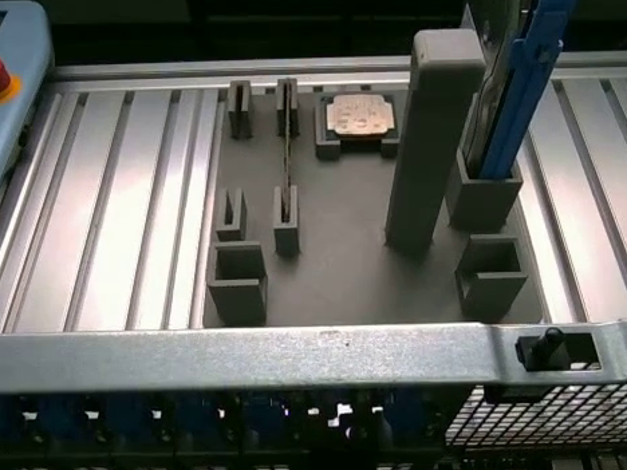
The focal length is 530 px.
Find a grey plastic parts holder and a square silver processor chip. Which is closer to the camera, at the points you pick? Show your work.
Grey plastic parts holder: at (448, 62), depth ≈ 22.9 cm
Square silver processor chip: at (355, 115), depth ≈ 39.7 cm
Comparison: 22.9 < 39.7
Closer: grey plastic parts holder
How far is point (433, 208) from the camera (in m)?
0.32
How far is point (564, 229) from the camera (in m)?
0.36
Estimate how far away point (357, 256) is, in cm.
35.1
